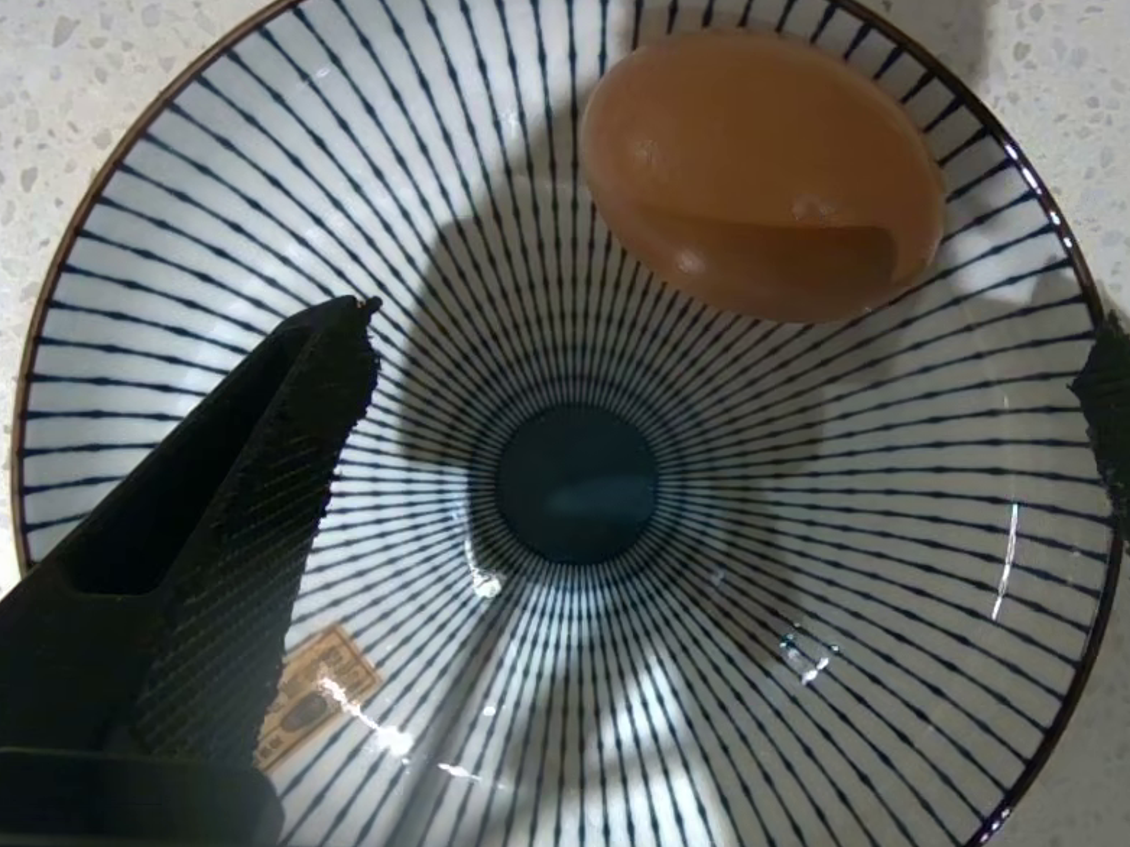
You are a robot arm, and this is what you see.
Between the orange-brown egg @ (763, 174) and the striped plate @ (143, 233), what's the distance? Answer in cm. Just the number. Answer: 10.1
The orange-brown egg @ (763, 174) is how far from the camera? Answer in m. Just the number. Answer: 0.138
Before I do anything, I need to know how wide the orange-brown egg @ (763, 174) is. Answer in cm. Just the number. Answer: 5.8
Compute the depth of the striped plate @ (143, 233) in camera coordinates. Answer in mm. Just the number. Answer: 153
